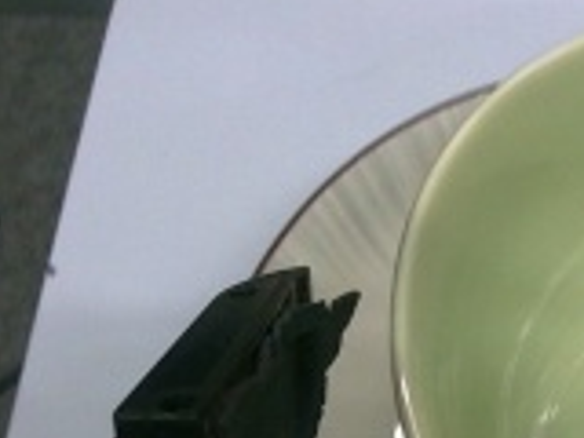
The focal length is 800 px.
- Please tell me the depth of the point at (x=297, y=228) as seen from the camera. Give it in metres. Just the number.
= 0.161
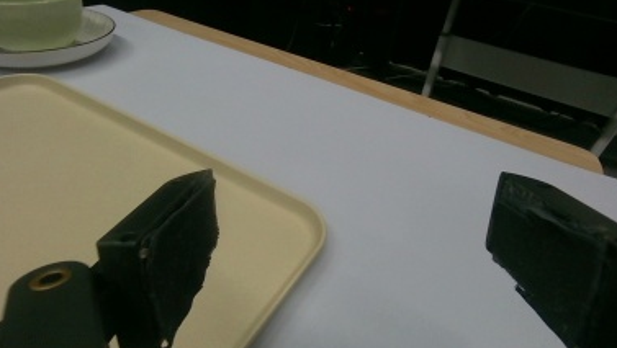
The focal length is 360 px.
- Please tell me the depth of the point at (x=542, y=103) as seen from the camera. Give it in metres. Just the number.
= 1.826
